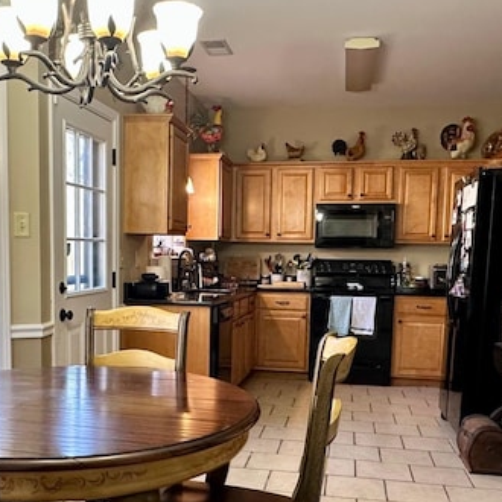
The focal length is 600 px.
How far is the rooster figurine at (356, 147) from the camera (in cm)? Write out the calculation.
Edge pixels: (359, 131), (355, 160)
True size ≈ 29.7 cm
Size in pixels = sqrt((359 - 355)^2 + (160 - 131)^2) = 29 px
Distance = focal length * true size / size in pixels = 600 * 29.7 / 29 = 614.5 cm
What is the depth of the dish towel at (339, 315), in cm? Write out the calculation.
Edge pixels: (341, 295), (339, 336)
True size ≈ 38.5 cm
Size in pixels = sqrt((341 - 339)^2 + (336 - 295)^2) = 41 px
Distance = focal length * true size / size in pixels = 600 * 38.5 / 41 = 563.4 cm
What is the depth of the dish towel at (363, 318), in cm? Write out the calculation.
Edge pixels: (364, 296), (362, 335)
True size ≈ 36.9 cm
Size in pixels = sqrt((364 - 362)^2 + (335 - 296)^2) = 39 px
Distance = focal length * true size / size in pixels = 600 * 36.9 / 39 = 567.7 cm
